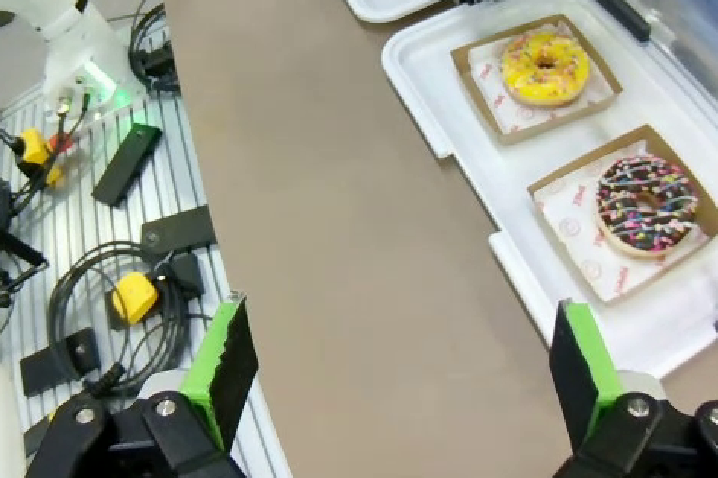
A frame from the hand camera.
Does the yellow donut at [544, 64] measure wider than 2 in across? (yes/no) Yes.
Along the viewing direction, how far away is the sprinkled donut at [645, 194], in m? The depth is 0.437 m.
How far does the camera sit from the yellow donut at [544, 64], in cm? I'd say 55.7 cm.
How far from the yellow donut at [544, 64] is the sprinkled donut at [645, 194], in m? Roughly 0.185 m in a straight line.
